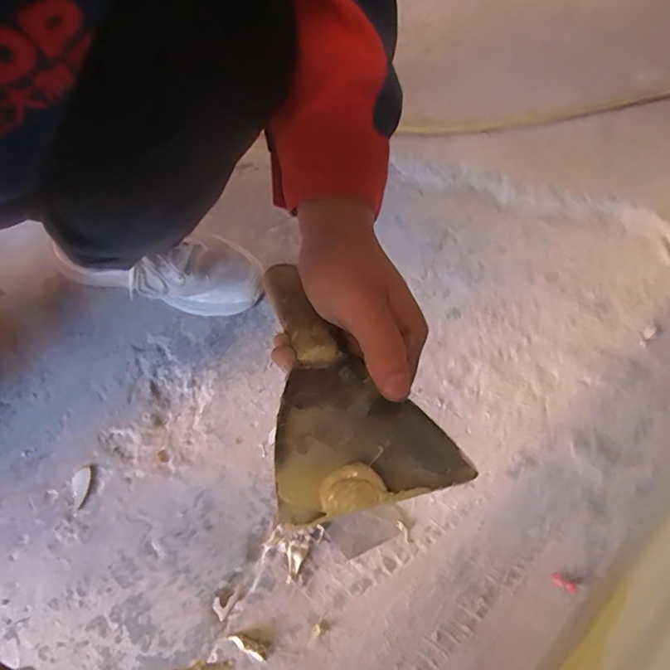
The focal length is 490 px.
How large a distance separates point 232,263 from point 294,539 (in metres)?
0.340

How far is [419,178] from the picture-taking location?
75.3 cm

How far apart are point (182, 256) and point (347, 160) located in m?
0.348

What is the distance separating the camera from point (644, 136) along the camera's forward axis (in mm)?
801

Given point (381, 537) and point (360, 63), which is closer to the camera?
point (360, 63)

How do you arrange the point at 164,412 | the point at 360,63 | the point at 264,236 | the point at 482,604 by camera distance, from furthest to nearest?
the point at 264,236, the point at 164,412, the point at 482,604, the point at 360,63

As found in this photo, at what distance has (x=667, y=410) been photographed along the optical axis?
0.599 metres

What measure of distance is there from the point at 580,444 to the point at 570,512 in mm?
83

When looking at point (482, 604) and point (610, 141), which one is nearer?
point (482, 604)

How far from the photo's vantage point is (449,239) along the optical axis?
0.729 m

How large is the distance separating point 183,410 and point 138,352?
10.2cm

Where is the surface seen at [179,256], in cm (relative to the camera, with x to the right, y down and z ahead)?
(-19.1, -9.6, 60.3)

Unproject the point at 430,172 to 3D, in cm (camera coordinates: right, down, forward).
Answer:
(14.6, -24.8, 74.8)

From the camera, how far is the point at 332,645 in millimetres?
470

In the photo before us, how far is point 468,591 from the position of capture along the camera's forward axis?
0.497 m

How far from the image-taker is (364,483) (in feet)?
0.715

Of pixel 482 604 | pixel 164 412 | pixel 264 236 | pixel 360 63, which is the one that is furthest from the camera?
pixel 264 236

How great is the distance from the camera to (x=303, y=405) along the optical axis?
263 millimetres

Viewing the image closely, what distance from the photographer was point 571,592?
49.5 cm

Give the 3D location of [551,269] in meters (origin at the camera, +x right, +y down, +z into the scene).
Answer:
(0.310, -0.095, 0.705)

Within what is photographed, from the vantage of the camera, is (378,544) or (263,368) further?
(263,368)

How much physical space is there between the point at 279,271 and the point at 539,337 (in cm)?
42.1

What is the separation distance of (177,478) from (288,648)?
207mm
